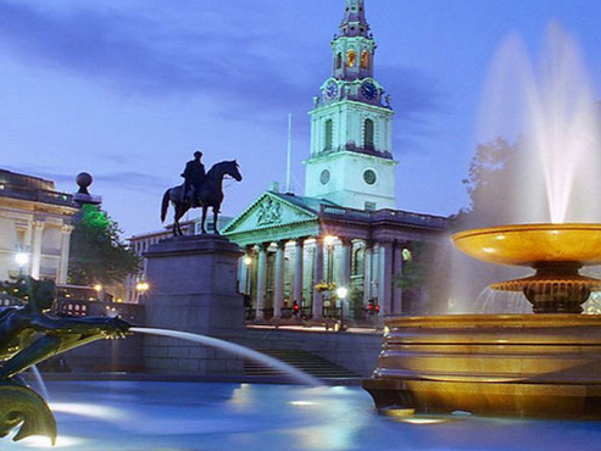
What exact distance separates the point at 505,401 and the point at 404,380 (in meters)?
1.37

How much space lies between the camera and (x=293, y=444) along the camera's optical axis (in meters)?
7.55

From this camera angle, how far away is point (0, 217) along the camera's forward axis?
237ft

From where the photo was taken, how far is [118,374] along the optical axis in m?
17.7

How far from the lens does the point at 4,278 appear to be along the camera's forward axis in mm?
71008

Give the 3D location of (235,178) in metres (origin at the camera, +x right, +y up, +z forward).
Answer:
(-2.04, 1.49, 28.22)

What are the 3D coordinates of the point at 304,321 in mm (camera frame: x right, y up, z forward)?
(278, -7212, 67146)

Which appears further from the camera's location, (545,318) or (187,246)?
(187,246)

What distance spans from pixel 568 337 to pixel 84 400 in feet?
20.9

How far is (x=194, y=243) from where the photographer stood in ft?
87.9

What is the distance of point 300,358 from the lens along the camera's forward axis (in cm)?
2792

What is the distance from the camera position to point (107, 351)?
25364mm

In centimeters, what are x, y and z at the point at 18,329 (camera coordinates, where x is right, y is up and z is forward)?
(-199, -74, 633)

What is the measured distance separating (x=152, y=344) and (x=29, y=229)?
2008 inches

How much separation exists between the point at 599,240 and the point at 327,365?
645 inches

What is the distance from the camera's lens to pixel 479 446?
7392mm

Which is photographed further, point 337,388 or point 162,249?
point 162,249

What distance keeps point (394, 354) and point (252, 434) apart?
3527 millimetres

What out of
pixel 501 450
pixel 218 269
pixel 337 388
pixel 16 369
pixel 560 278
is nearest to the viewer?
pixel 16 369

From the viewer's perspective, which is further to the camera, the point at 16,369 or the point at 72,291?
the point at 72,291

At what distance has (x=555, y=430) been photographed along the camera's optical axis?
341 inches

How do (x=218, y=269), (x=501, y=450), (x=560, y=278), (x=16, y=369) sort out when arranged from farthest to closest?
1. (x=218, y=269)
2. (x=560, y=278)
3. (x=501, y=450)
4. (x=16, y=369)

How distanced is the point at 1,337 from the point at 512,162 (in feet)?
125
